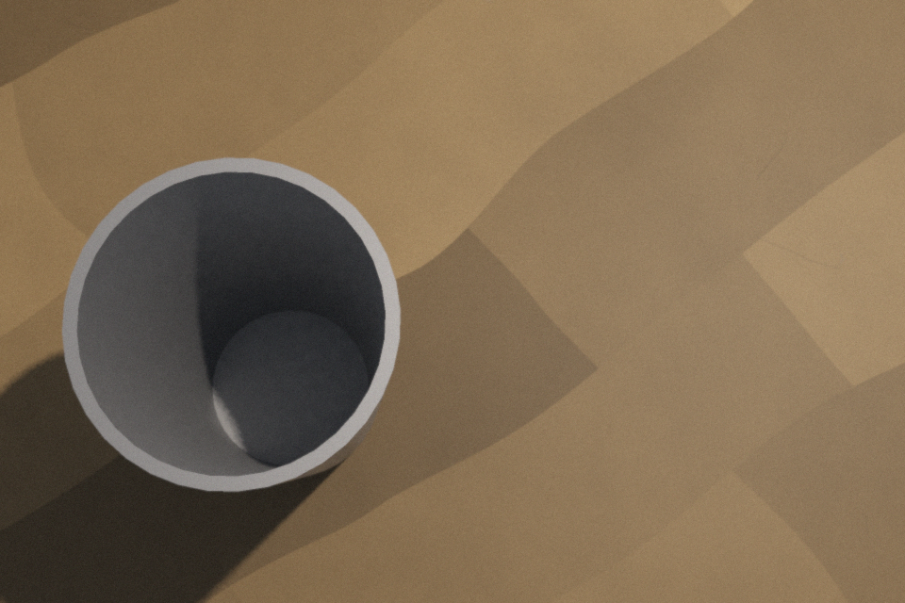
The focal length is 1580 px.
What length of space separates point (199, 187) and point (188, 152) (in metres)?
0.114

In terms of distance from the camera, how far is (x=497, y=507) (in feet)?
1.388

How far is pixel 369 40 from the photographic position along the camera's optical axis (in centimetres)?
44.7

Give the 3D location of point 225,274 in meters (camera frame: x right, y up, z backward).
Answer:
(-0.055, 0.007, -0.387)

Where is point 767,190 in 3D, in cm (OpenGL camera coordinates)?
(8.7, 3.1, -43.8)

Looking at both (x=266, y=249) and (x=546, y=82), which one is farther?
(x=546, y=82)

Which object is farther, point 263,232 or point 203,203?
point 263,232

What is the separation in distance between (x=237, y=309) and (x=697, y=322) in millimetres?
124

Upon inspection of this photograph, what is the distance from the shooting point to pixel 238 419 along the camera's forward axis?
0.424 m

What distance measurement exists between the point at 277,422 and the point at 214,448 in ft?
0.120

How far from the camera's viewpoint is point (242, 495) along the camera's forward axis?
0.424 m

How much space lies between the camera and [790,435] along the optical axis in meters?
0.426

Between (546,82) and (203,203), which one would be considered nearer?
(203,203)

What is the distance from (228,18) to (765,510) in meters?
0.202

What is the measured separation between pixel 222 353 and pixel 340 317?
3.6cm

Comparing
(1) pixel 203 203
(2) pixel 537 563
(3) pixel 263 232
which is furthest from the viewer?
(2) pixel 537 563

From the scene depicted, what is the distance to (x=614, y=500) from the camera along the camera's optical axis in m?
0.423

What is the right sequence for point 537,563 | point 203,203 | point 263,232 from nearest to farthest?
point 203,203, point 263,232, point 537,563

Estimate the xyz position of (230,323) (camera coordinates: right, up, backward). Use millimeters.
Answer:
(-59, -6, -419)

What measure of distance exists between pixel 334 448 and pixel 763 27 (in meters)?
0.202

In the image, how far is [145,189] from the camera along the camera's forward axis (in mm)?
325

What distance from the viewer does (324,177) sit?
44.0 centimetres

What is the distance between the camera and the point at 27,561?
42.2 cm
